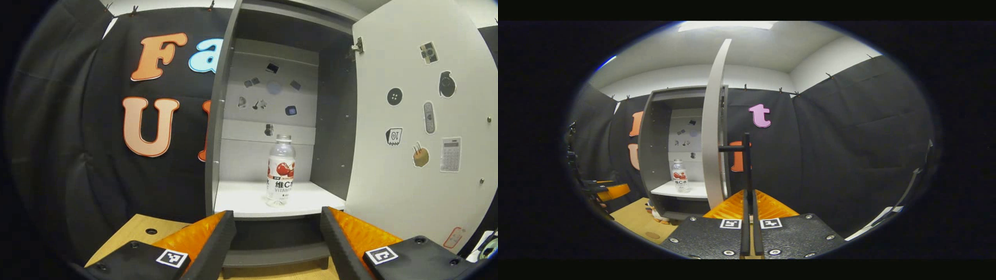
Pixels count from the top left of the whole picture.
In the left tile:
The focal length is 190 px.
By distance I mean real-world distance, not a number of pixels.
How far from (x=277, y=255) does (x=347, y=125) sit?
0.48 metres

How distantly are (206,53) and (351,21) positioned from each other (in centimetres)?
67.3

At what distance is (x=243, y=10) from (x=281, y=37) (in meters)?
0.24

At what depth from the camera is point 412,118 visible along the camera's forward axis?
22.9 cm

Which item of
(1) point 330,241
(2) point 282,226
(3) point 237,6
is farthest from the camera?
(2) point 282,226

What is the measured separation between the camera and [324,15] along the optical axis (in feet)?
1.29

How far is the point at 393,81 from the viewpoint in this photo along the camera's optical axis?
27.1 centimetres

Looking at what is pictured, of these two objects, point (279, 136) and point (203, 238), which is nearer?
point (203, 238)

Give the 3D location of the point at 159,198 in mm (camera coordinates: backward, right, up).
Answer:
(-799, -456, -339)

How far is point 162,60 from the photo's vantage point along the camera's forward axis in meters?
0.77

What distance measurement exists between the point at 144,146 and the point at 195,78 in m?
0.44

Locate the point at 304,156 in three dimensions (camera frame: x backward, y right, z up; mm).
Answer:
(-682, 217, -78)

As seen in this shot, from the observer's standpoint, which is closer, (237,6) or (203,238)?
(203,238)

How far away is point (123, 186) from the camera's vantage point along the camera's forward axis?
2.548 ft

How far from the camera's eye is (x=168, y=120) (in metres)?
0.78

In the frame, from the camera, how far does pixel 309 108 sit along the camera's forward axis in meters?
0.68

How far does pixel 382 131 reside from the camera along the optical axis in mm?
310
